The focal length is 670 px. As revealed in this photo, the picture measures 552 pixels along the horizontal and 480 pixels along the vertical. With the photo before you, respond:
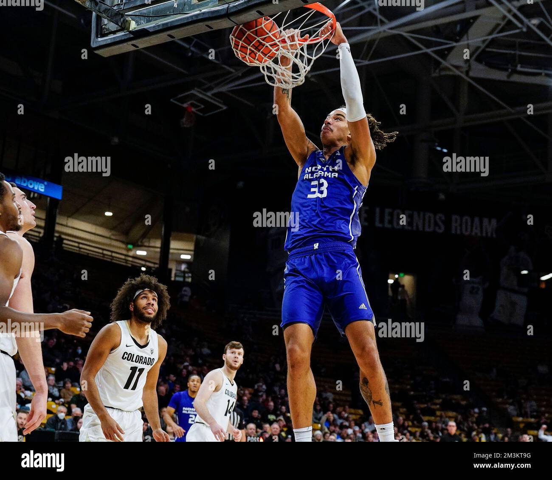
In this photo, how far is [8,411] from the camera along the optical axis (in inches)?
127

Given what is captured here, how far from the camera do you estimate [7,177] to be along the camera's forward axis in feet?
61.5

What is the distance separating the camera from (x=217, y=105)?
1731 centimetres

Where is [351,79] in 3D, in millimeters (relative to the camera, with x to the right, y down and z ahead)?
(444, -945, 3955)

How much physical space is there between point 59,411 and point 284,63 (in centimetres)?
688

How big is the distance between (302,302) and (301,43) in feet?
6.14

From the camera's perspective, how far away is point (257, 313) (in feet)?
74.3

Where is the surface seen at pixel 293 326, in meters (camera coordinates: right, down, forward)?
(0.10, 0.48, 3.73)

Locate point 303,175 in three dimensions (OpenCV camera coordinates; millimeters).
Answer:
(179, -414, 4320)

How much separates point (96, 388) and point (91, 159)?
19.5m

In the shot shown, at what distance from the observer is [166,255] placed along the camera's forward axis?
23.2 meters

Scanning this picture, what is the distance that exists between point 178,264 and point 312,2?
23870 mm

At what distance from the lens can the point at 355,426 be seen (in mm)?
14883

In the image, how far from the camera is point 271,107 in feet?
58.6

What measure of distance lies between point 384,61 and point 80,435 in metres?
15.8

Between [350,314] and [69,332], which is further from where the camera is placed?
[350,314]

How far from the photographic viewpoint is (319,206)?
4.13 metres

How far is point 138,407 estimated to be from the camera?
4.96 m
